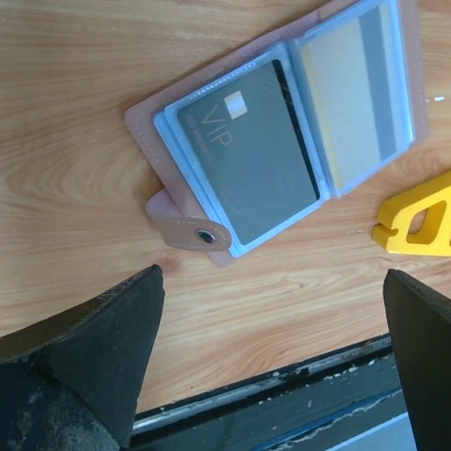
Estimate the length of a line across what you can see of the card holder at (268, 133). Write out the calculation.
True size ≈ 16.9 cm
Opposite edges: (148, 202), (421, 53)
Size in the image = √((421 - 148)² + (202 - 53)²) = 311 px
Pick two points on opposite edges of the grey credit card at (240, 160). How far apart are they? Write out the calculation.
True size ≈ 5.3 cm
Opposite edges: (206, 177), (300, 132)
Size in the image = √((300 - 206)² + (177 - 132)²) = 104 px
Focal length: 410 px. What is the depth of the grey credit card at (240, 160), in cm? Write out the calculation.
Distance from the camera = focal length × true size / size in the image = 410 × 5.3 / 104 = 20.9 cm
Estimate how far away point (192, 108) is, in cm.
17.6
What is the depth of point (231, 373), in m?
0.294
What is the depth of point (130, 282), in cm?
12.3
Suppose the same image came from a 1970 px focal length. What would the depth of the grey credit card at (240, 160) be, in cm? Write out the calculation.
Distance from the camera = focal length × true size / size in the image = 1970 × 5.3 / 104 = 100.4 cm
